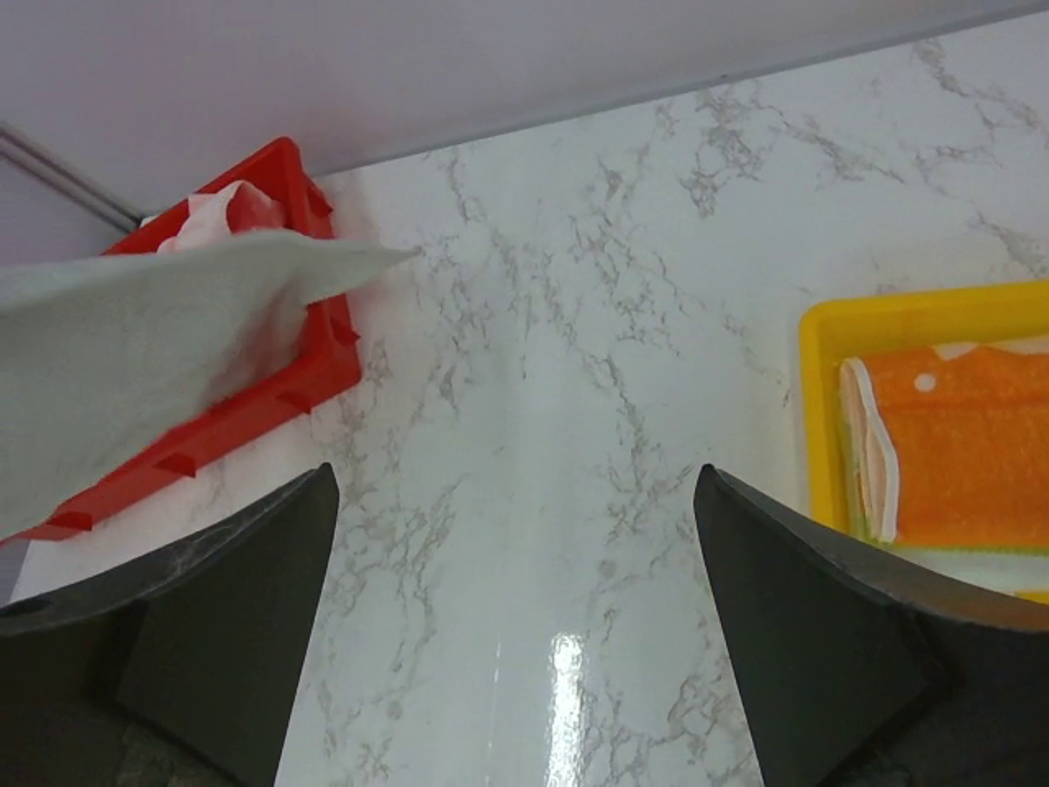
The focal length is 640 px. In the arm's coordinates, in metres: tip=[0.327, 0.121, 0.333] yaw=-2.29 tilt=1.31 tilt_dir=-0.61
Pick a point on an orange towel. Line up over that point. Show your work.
Orange towel: at (944, 422)
Spot straight below the gripper: (709, 609)
Gap right in the image ≈ 0.150 m
Gap up in the image ≈ 0.090 m
Image right, in the arm's axes = (cos(yaw), sin(yaw)) = (cos(-2.29), sin(-2.29)) = (-0.659, -0.752)
Image up, in the arm's axes = (-sin(yaw), cos(yaw)) = (0.752, -0.659)
Move = gap right × image right + gap up × image up = 0.150 × (-0.659, -0.752) + 0.090 × (0.752, -0.659) = (-0.031, -0.172) m
Target = tip + move = (0.327, 0.121) + (-0.031, -0.172) = (0.296, -0.051) m
Distance to move = √((-0.031)² + (-0.172)²) = 0.175 m
Already lined up (within 0.02 m)? 0.175 ≥ 0.02, so no
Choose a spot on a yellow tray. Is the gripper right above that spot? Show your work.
Yellow tray: at (840, 328)
Spot straight below the gripper: (709, 609)
Gap right in the image ≈ 0.107 m
Gap up in the image ≈ 0.157 m
Image right, in the arm's axes = (cos(yaw), sin(yaw)) = (cos(-2.29), sin(-2.29)) = (-0.659, -0.752)
Image up, in the arm's axes = (-sin(yaw), cos(yaw)) = (0.752, -0.659)
Move = gap right × image right + gap up × image up = 0.107 × (-0.659, -0.752) + 0.157 × (0.752, -0.659) = (0.048, -0.184) m
Target = tip + move = (0.327, 0.121) + (0.048, -0.184) = (0.375, -0.063) m
Distance to move = √(0.048² + (-0.184)²) = 0.190 m
Lined up (within 0.02 m)? 0.190 ≥ 0.02, so no
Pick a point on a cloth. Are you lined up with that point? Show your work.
Cloth: at (122, 345)
Spot straight below the gripper: (709, 609)
Gap right in the image ≈ -0.277 m
Gap up in the image ≈ 0.136 m
Image right, in the arm's axes = (cos(yaw), sin(yaw)) = (cos(-2.29), sin(-2.29)) = (-0.659, -0.752)
Image up, in the arm's axes = (-sin(yaw), cos(yaw)) = (0.752, -0.659)
Move = gap right × image right + gap up × image up = -0.277 × (-0.659, -0.752) + 0.136 × (0.752, -0.659) = (0.285, 0.119) m
Target = tip + move = (0.327, 0.121) + (0.285, 0.119) = (0.612, 0.240) m
Distance to move = √(0.285² + 0.119²) = 0.309 m
Lined up (within 0.02 m)? 0.309 ≥ 0.02, so no
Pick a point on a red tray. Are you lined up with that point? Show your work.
Red tray: at (325, 368)
Spot straight below the gripper: (709, 609)
Gap right in the image ≈ -0.279 m
Gap up in the image ≈ 0.201 m
Image right, in the arm's axes = (cos(yaw), sin(yaw)) = (cos(-2.29), sin(-2.29)) = (-0.659, -0.752)
Image up, in the arm's axes = (-sin(yaw), cos(yaw)) = (0.752, -0.659)
Move = gap right × image right + gap up × image up = -0.279 × (-0.659, -0.752) + 0.201 × (0.752, -0.659) = (0.335, 0.077) m
Target = tip + move = (0.327, 0.121) + (0.335, 0.077) = (0.662, 0.198) m
Distance to move = √(0.335² + 0.077²) = 0.344 m
Lined up (within 0.02 m)? 0.344 ≥ 0.02, so no
